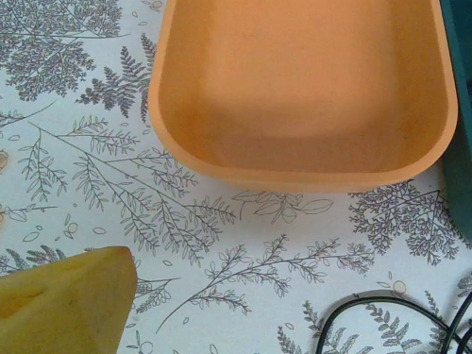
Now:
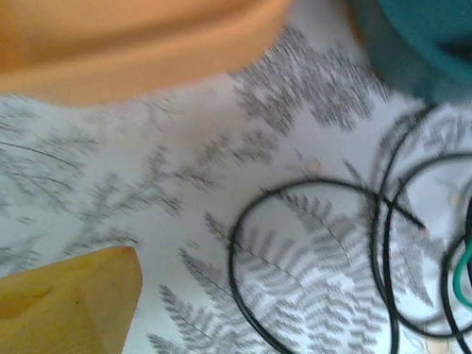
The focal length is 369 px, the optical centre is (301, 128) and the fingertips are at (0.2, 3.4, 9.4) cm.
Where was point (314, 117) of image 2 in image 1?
[408, 245]
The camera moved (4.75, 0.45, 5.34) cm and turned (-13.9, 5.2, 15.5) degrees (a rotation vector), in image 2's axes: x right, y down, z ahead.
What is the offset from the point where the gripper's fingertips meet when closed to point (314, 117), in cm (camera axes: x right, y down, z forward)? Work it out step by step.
Same point in image 1: (408, 245)
Lens distortion: small
With the camera's turn undone = (408, 245) rotated by (13.9, -5.2, -15.5) degrees = (384, 125)
Disparity in x = 384 - 314 = 70 px
Pixels from centre = 384 - 301 = 83 px
Depth = (focal length · move right - pixels from centre · move ahead) / disparity = (369 · 4.75 - 83 · 5.34) / 70 = (1752.75 - 443.22) / 70 = 1309.53 / 70 = 18.7 cm
Right of the camera = (x - centre x) · depth / focal length = (314 - 301) · 18.7 / 369 = 0.7 cm
Down from the camera = (y - centre y) · depth / focal length = (117 - 128) · 18.7 / 369 = -0.6 cm
Offset = (right, down, depth) - fingertips = (0.7, -0.6, 18.7) - (0.2, 3.4, 9.4) = (0.5, -4.0, 9.3) cm
Between the fingers? no
